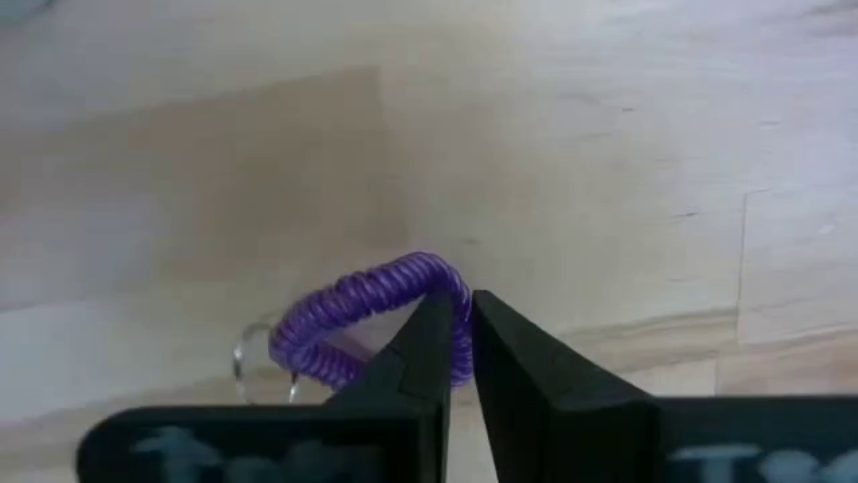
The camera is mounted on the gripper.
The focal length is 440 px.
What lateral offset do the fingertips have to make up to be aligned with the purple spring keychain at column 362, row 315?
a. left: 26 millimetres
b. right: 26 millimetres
a
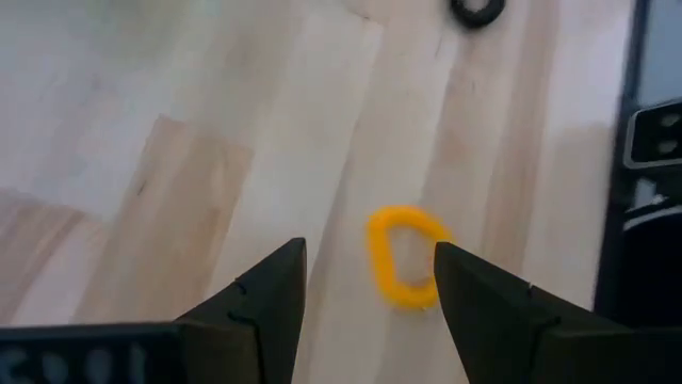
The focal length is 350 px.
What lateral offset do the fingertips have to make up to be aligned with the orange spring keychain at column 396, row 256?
right: 17 millimetres
